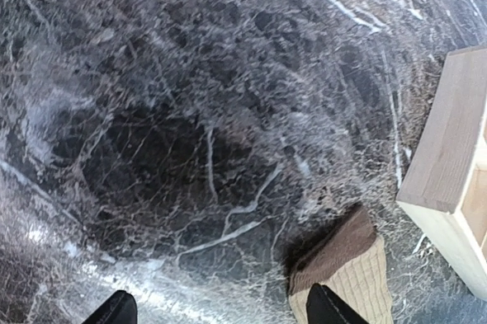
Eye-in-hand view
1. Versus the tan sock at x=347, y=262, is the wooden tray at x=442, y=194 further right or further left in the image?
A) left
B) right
B)
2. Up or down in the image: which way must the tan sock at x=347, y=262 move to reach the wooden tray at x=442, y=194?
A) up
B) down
A)
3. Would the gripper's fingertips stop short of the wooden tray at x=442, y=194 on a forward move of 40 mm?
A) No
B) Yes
B)
